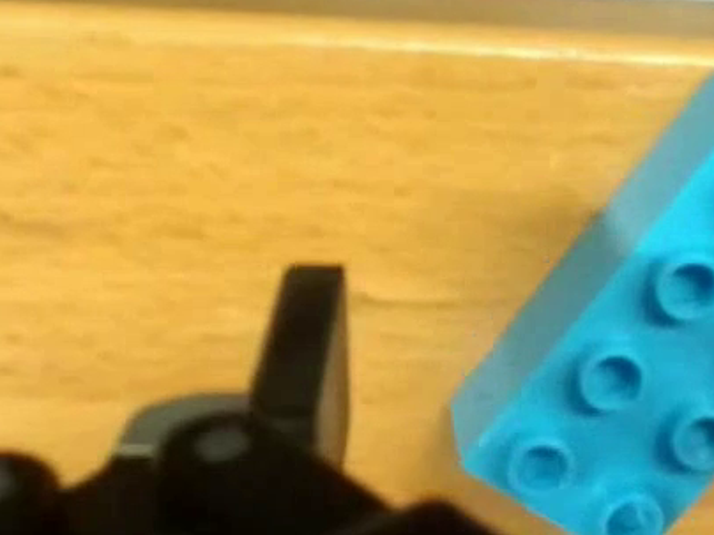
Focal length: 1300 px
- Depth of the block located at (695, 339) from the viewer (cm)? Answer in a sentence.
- The estimated depth of the block located at (695, 339) from the camera is 18.6 centimetres.
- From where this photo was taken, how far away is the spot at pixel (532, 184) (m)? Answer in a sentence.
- The distance between the lens and the spot at pixel (532, 184) is 0.192 metres.
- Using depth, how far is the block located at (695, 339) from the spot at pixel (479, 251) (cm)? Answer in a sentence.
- Measured point to point, the block located at (695, 339) and the spot at pixel (479, 251) are 3.5 centimetres apart.
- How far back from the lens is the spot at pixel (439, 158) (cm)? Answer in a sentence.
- The z-distance from the camera to the spot at pixel (439, 158) is 19.0 centimetres.
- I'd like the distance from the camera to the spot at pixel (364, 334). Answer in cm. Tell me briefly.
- The depth of the spot at pixel (364, 334) is 20.3 centimetres.
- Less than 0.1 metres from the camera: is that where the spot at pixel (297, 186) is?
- No.
